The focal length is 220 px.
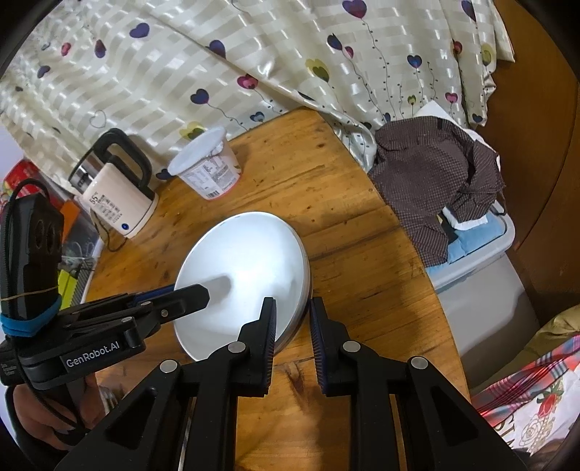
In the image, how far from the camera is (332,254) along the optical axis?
21.8 cm

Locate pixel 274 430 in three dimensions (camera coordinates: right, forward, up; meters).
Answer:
(-0.013, 0.144, -0.160)

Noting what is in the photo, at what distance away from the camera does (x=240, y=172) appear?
0.37 meters

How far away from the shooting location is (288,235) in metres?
0.14

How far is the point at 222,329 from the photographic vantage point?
15.5 cm

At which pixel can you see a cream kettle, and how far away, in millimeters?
(116, 196), 383 millimeters

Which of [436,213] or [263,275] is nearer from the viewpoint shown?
[263,275]

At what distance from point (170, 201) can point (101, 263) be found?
331 millimetres

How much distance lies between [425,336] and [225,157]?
1.145 ft

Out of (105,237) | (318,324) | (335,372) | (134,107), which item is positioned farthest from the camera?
(105,237)

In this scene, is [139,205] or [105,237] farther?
[105,237]

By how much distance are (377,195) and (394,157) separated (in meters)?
0.36

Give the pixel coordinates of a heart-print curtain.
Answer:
(254, 54)

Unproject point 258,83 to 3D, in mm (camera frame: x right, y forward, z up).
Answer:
(-77, 441, 403)

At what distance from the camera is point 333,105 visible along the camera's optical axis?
0.48 m

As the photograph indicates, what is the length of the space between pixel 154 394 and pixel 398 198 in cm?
55.7

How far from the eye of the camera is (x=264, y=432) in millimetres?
145

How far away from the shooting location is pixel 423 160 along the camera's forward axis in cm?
43.5

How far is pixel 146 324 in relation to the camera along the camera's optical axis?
10.2 cm
